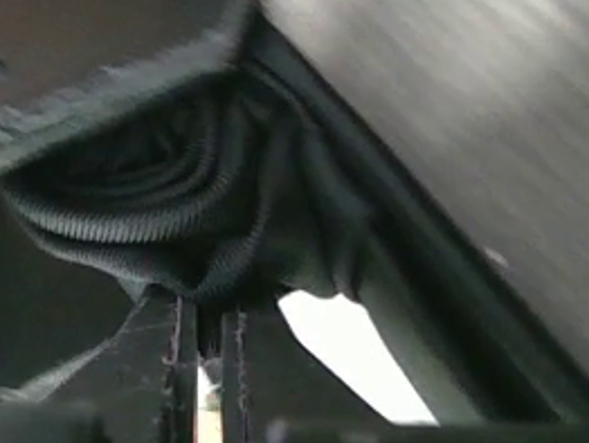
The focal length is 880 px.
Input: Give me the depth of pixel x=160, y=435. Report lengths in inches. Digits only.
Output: 3.2
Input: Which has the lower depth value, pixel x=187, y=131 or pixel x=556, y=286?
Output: pixel x=556, y=286
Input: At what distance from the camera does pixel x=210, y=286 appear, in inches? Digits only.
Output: 5.2
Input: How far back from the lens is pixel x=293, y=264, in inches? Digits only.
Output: 5.2
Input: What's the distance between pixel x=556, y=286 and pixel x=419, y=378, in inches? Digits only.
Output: 1.6
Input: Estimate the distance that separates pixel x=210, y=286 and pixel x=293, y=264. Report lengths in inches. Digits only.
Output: 0.5
